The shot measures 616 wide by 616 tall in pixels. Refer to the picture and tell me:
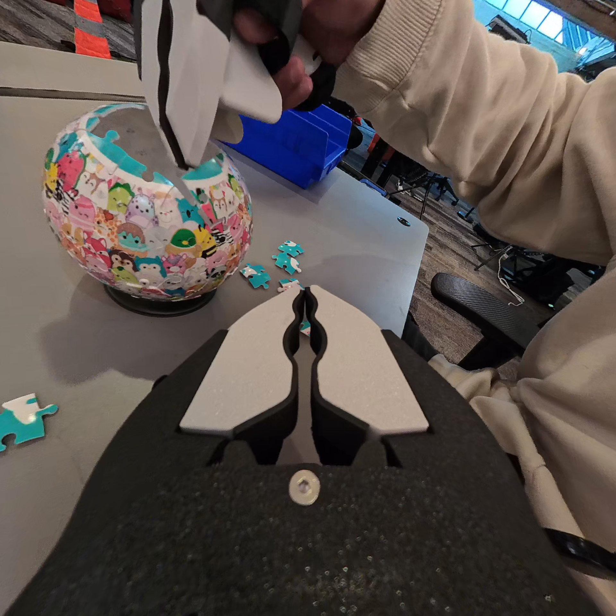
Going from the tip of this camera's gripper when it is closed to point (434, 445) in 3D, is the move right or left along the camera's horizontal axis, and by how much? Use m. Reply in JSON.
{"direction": "right", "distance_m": 0.030}

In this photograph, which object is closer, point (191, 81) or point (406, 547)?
point (406, 547)

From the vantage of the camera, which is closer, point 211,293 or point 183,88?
point 183,88

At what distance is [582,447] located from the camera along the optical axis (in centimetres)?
19.0

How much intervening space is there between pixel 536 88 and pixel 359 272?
24.1cm

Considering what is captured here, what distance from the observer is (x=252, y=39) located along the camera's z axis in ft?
0.423

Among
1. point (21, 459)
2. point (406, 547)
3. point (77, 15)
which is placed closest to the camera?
point (406, 547)

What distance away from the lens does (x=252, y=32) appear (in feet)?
0.413

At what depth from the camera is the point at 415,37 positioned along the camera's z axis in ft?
0.601

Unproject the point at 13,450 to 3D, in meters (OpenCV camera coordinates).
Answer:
(-0.155, 0.075, 0.136)

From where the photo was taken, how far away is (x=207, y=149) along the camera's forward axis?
0.159 metres

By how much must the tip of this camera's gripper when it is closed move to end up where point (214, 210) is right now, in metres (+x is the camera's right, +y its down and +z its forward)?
(-0.055, -0.049, 0.013)

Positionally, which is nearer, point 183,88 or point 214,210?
point 183,88

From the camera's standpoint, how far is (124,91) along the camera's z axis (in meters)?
0.461

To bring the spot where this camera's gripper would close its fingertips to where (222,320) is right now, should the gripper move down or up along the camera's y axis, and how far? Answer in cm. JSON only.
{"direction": "down", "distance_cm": 2.1}

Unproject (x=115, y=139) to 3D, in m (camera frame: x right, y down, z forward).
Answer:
(-0.099, -0.087, 0.133)

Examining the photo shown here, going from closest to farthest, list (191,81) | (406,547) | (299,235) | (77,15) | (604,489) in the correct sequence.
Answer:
(406,547) < (191,81) < (604,489) < (299,235) < (77,15)

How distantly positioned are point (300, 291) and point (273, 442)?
0.067 meters

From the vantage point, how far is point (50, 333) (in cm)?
17.7

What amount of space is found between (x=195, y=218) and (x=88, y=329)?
0.122m

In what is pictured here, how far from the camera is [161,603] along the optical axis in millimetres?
37

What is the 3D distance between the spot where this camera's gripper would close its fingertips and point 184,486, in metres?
0.106

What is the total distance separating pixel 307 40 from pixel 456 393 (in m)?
0.244

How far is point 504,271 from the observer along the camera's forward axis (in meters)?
2.670

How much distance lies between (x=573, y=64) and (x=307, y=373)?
766.0 cm

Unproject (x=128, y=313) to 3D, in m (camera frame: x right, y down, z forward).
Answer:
(-0.143, 0.005, 0.206)

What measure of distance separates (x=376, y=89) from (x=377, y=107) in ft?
0.064
